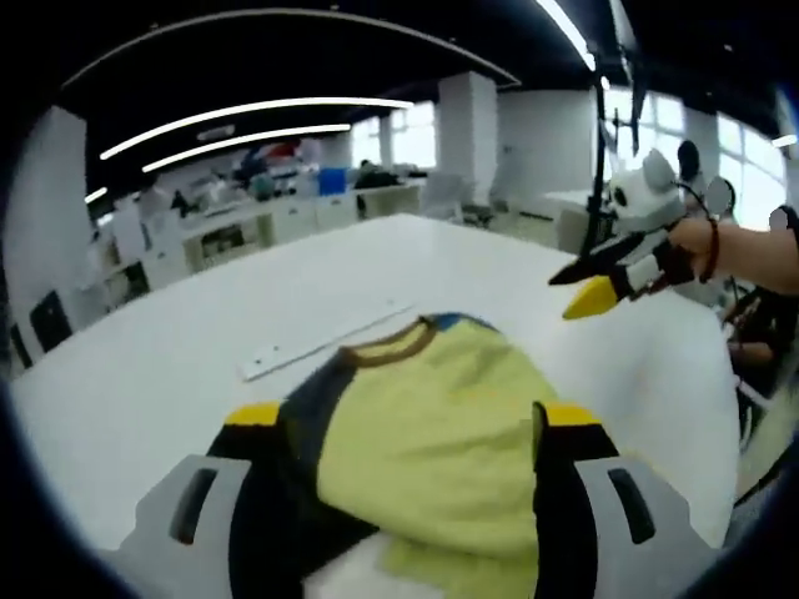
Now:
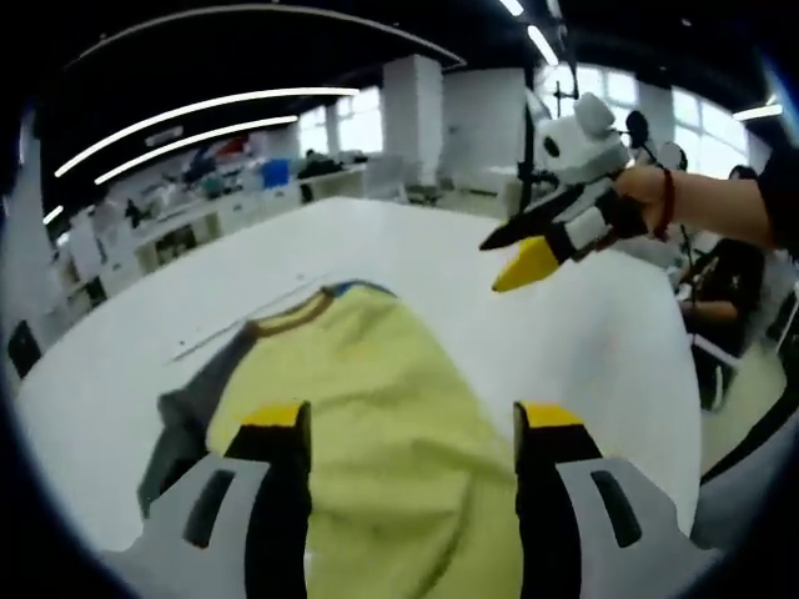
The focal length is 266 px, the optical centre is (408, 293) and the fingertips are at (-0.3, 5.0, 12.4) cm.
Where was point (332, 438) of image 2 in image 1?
[452, 483]
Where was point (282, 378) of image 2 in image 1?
[389, 417]
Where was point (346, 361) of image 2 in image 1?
[460, 402]
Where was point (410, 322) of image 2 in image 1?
[524, 364]
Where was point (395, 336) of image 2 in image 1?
[511, 379]
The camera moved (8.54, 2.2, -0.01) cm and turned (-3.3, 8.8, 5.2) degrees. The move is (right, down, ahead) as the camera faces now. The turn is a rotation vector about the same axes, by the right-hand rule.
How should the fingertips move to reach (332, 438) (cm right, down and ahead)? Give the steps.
In image 1: (452, 483)
Lens distortion: too large to triangulate
Depth ≈ 17.2 cm
Right of the camera ≈ -5.7 cm
Down from the camera ≈ 10.9 cm
From the fingertips = (right, down, depth) - fingertips = (-5.7, 10.9, 17.2) - (-0.3, 5.0, 12.4) = (-5.4, 5.9, 4.8) cm
Between the fingers? no
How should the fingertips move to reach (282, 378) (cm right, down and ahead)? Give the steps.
In image 1: (389, 417)
Lens distortion: too large to triangulate
Depth ≈ 22.8 cm
Right of the camera ≈ -12.3 cm
Down from the camera ≈ 8.3 cm
From the fingertips = (right, down, depth) - fingertips = (-12.3, 8.3, 22.8) - (-0.3, 5.0, 12.4) = (-12.0, 3.3, 10.4) cm
Between the fingers? no
